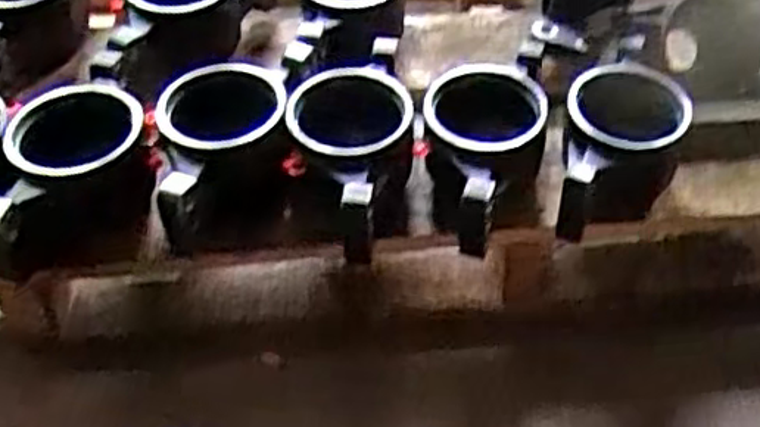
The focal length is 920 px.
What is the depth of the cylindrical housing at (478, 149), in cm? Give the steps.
Edges: (483, 62), (483, 258)
Physical size ≈ 18.9 cm
Size in the image = 258 − 62 = 196 px
Depth = focal length × physical size / size in the image = 920 × 18.9 / 196 = 88.7 cm
